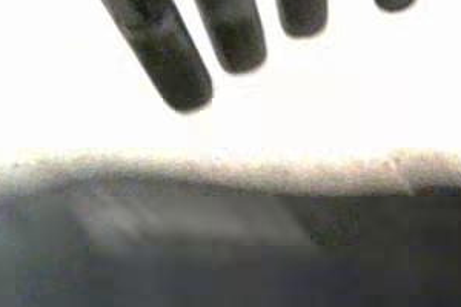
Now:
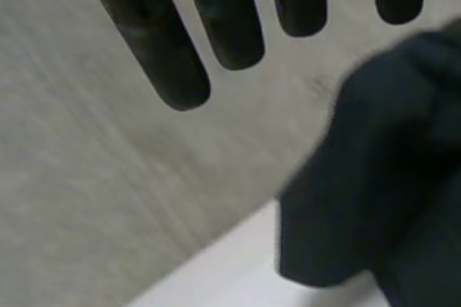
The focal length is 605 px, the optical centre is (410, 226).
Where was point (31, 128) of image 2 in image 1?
out of view
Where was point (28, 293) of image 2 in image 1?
out of view
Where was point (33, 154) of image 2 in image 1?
out of view
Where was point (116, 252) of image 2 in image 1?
out of view
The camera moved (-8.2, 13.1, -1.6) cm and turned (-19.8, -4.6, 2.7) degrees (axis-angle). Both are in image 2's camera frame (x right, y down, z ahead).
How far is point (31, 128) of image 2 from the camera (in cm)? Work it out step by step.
Match in image 1: out of view, so can't triangulate
Depth ≈ 50.6 cm
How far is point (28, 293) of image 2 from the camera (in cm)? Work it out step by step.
Match in image 1: out of view, so can't triangulate
Depth ≈ 50.7 cm
